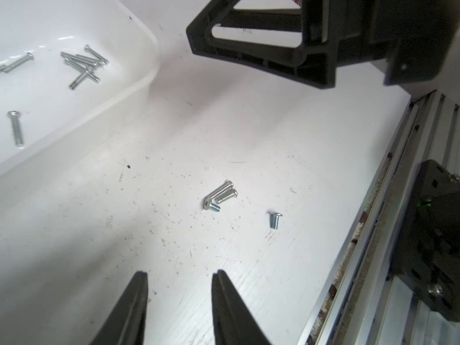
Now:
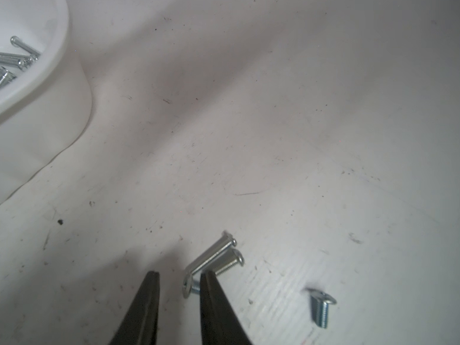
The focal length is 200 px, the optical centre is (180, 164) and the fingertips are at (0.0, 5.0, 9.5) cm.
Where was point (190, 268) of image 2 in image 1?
[207, 197]
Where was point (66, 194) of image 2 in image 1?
[130, 151]
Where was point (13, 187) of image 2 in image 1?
[95, 146]
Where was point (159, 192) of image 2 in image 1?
[188, 156]
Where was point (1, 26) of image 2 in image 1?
[78, 35]
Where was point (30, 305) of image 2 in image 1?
[115, 211]
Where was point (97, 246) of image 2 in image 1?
[153, 182]
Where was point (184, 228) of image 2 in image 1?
[203, 177]
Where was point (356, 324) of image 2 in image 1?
[291, 229]
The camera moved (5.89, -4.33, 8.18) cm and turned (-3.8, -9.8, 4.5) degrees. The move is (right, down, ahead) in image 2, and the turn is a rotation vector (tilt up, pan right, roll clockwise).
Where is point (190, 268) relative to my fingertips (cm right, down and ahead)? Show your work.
Match in image 1: (207, 197)
Lens distortion: small
Without the rotation = (207, 197) rotated by (3.8, 9.8, -4.5) degrees = (245, 181)
Parallax in y = 181 - 268 = -87 px
Pixels from centre = 181 - 164 = 17 px
Depth = (focal length * move down - pixels from centre * move ahead) / parallax = (200 * (-4.33) - 17 * 8.18) / (-87) = (-866 - 139.06) / (-87) = -1005.06 / (-87) = 11.6 cm
Right of the camera: about 0.6 cm
Down from the camera: about 5.6 cm
Offset = (right, down, depth) - fingertips = (0.6, 5.6, 11.6) - (0.0, 5.0, 9.5) = (0.6, 0.6, 2.1) cm
If I closed now, would that point be between the fingertips? no
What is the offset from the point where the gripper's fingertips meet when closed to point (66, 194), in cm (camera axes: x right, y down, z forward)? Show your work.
Match in image 1: (130, 151)
Lens distortion: small
Without the rotation = (130, 151) rotated by (3.8, 9.8, -4.5) degrees = (164, 141)
Parallax in x = 164 - 66 = 98 px
Pixels from centre = 164 - 180 = -16 px
Depth = (focal length * move right - pixels from centre * move ahead) / parallax = (200 * 5.89 - (-16) * 8.18) / 98 = (1178 - (-130.88)) / 98 = 1308.88 / 98 = 13.4 cm
Right of the camera = (x - centre x) * depth / focal length = (66 - 180) * 13.4 / 200 = -7.6 cm
Down from the camera = (y - centre y) * depth / focal length = (194 - 164) * 13.4 / 200 = 2.0 cm
Offset = (right, down, depth) - fingertips = (-7.6, 2.0, 13.4) - (0.0, 5.0, 9.5) = (-7.6, -3.0, 3.9) cm
If I closed now, would that point be between the fingertips? no
